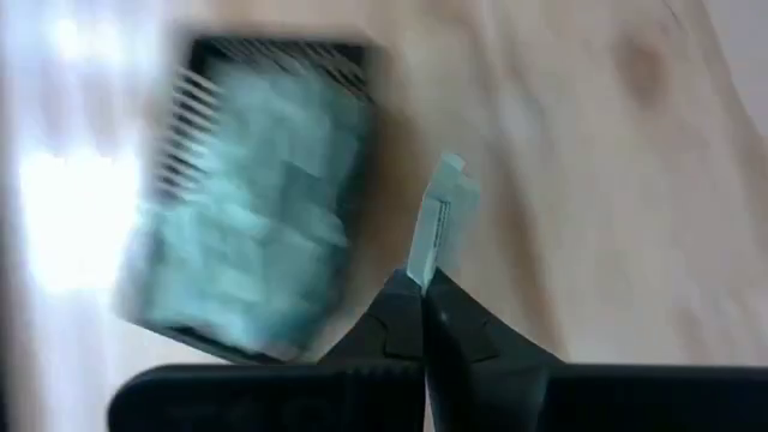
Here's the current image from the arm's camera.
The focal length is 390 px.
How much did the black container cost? I can't tell its price from the photo.
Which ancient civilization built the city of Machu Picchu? The Inca built Machu Picchu, in what is now Peru.
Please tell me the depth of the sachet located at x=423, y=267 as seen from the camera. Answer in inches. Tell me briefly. Close to 4 inches.
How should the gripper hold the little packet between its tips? It should pinch it gently but firmly, so the packet neither slips out nor tears.
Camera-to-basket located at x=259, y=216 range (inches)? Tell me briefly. 7 inches from the camera.
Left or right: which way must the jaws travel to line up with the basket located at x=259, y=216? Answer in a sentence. The answer is left.
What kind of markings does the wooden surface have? It has a pale wood grain with darker brown streaks and knot-like spots.
